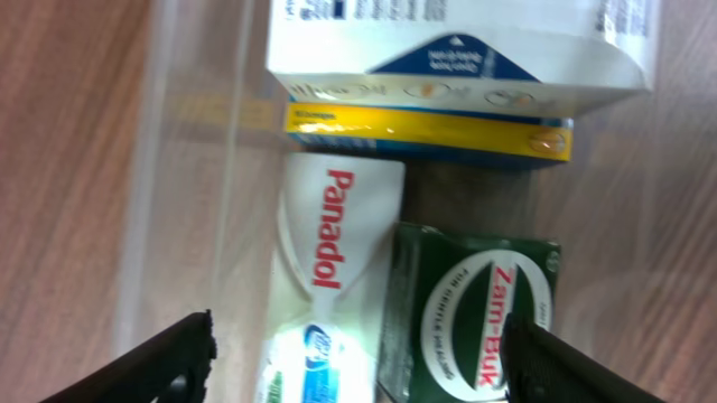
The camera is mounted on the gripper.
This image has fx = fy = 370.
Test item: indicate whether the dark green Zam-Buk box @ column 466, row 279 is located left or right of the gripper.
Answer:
Right, as far as I can tell.
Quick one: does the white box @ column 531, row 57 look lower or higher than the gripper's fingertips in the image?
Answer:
The white box @ column 531, row 57 is higher in the image.
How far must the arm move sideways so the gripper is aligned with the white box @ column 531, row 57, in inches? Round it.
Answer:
2in to the right.
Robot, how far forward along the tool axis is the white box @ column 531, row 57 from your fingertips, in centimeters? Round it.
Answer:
3cm along the approach axis.
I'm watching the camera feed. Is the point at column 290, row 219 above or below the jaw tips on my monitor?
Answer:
In the picture, the point at column 290, row 219 is above the jaw tips.
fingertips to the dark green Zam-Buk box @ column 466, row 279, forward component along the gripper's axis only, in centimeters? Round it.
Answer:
Approximately 3cm.
